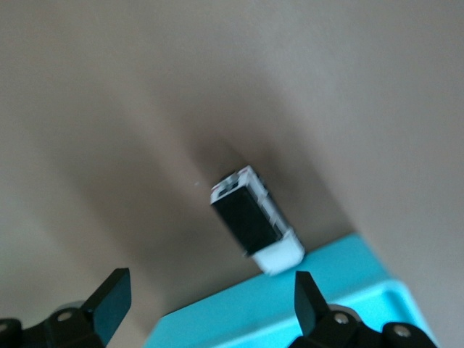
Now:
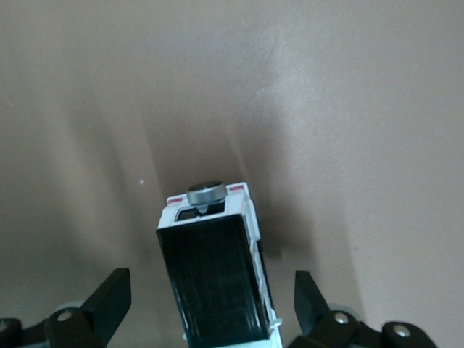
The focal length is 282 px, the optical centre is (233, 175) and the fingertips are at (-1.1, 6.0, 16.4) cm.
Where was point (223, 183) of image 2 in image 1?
[236, 171]
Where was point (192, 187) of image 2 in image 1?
[222, 178]
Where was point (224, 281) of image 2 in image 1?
[249, 219]
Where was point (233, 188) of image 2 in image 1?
[242, 171]
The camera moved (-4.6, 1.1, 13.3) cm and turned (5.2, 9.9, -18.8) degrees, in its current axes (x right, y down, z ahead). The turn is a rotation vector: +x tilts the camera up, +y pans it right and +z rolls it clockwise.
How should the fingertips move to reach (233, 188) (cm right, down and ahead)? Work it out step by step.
Match in image 1: (242, 171)
Lens distortion: small
Without the rotation = (242, 171) rotated by (-5.2, -9.9, 18.8) degrees = (190, 191)
Disparity in x = 190 - 233 = -43 px
Pixels from centre = 190 - 233 = -43 px
Depth = (focal length · move right - pixels from centre · move ahead) / disparity = (282 · (-4.6) - (-43) · 13.3) / (-43) = (-1297.2 - (-571.9)) / (-43) = -725.3 / (-43) = 16.9 cm
Right of the camera = (x - centre x) · depth / focal length = (233 - 233) · 16.9 / 282 = 0.0 cm
Down from the camera = (y - centre y) · depth / focal length = (188 - 175) · 16.9 / 282 = 0.8 cm
From the fingertips = (right, down, depth) - fingertips = (0.0, 0.8, 16.9) - (-1.1, 6.0, 16.4) = (1.1, -5.2, 0.5) cm
Would closing now pinch that exact spot? no
